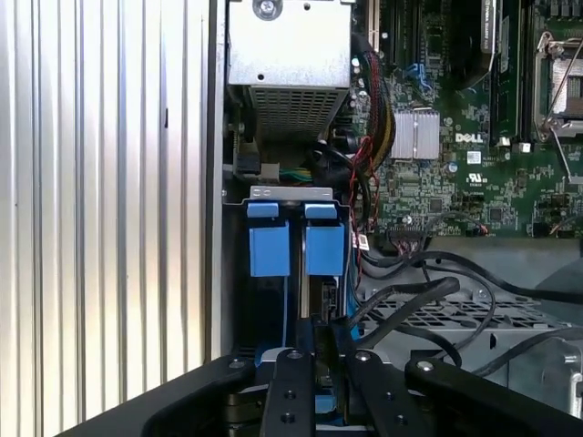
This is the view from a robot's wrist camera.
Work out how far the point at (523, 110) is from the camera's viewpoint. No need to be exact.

That's 0.33 m.

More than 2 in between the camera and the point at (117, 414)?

yes

